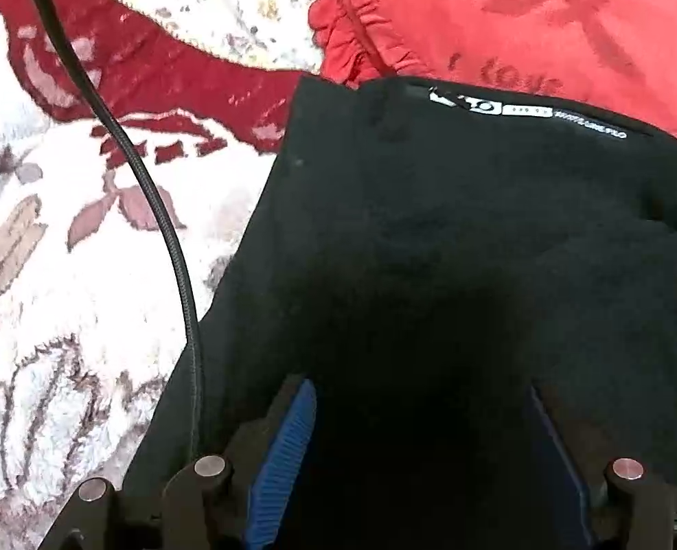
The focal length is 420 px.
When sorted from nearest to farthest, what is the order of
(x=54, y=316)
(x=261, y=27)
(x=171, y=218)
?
(x=54, y=316), (x=171, y=218), (x=261, y=27)

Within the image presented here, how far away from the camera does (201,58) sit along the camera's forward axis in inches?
12.73

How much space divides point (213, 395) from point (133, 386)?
0.135 ft

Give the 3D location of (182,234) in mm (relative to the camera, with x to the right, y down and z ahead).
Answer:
(-78, -20, 198)

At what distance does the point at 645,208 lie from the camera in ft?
0.693

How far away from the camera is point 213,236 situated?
193mm

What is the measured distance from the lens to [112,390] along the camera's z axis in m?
0.148

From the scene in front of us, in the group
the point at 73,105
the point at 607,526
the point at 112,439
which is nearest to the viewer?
the point at 607,526

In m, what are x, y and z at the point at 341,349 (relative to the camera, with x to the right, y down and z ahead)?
(0.001, 0.026, 0.148)

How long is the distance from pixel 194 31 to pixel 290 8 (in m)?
0.097

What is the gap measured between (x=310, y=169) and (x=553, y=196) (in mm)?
130

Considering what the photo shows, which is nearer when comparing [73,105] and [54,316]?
[54,316]

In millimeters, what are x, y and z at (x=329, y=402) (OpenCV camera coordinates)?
(-4, 43, 139)

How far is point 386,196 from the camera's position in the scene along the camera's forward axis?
19.7 cm

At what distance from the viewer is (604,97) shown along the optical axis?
22.2 cm

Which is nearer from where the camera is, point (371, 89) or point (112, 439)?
point (112, 439)

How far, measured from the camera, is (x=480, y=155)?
21.6 centimetres

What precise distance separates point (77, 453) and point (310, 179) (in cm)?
15.2

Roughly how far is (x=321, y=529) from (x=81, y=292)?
0.151 metres

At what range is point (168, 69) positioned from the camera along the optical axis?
1.002 feet

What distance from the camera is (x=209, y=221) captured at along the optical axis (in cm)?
20.2

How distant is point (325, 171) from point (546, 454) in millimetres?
151

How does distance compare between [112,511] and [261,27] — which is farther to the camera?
[261,27]
